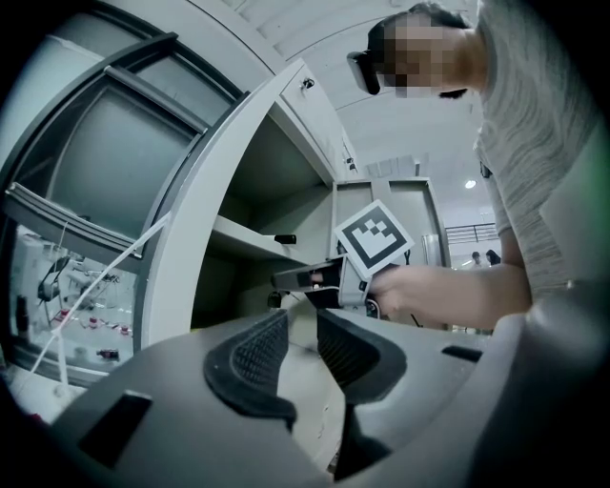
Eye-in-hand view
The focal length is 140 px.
Operator: Taking the surface at <330, 348> as the closer one, how much farther is the surface at <386, 248> in millimetres?
Robot: 41
Operator: What's the depth of the surface at <263, 197> in this frame in millimetres?
Robot: 537
Operator: Guess how far the surface at <315, 232> is from the lens. (Unit: millimetres)
Robot: 379
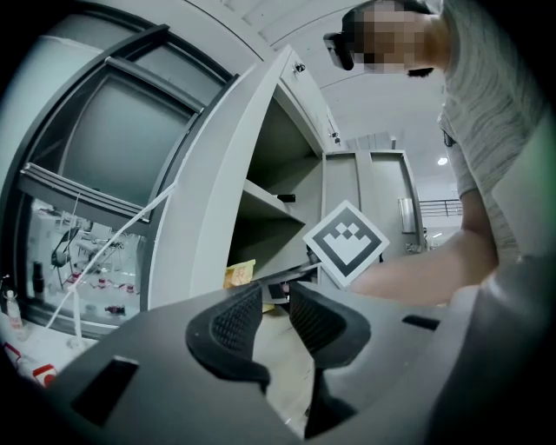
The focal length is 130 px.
Operator: Taking the surface at <354, 192> as the closer one, how much farther is the surface at <375, 122> in millimetres?
Robot: 939
Operator: What's the depth of the surface at <264, 195> in this frame in millimetres?
Robot: 241
Operator: Guess how far the surface at <379, 198> is from the lens. (Unit: millimetres)
Robot: 288
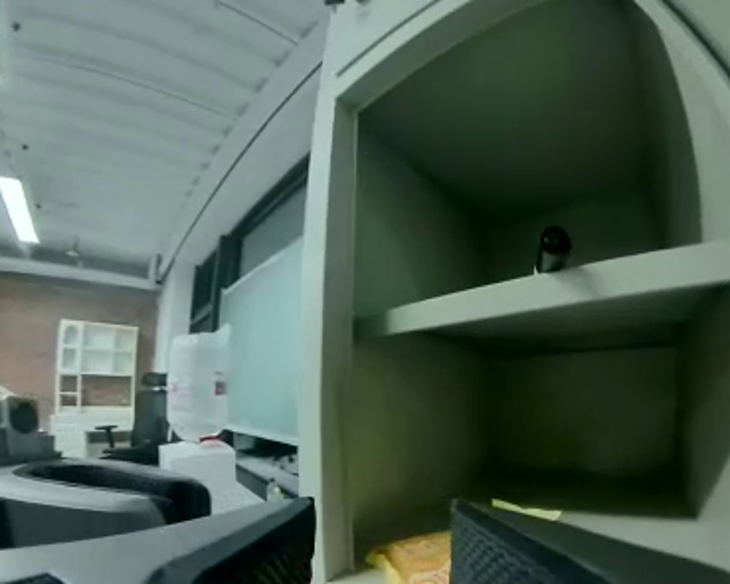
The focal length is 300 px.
Operator: Taking the surface at <258, 404> as the closer one, how much farther is the surface at <224, 299> in millimetres?
Robot: 797
Operator: What's the depth of the surface at <422, 206> in this frame in millimetres?
Robot: 400
Operator: Guess how far the surface at <436, 390> is from the lens. (Unit: millimetres)
Robot: 342
